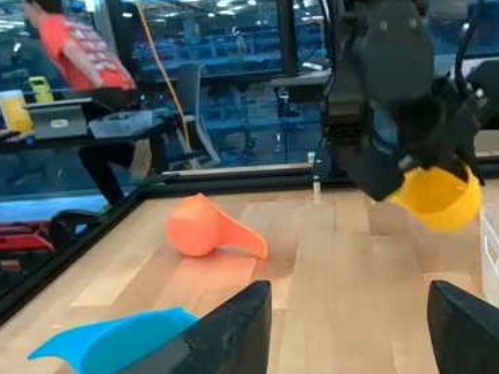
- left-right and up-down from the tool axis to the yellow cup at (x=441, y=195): right 13.6 cm and down 8.3 cm
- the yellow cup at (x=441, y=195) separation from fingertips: 39.9 cm
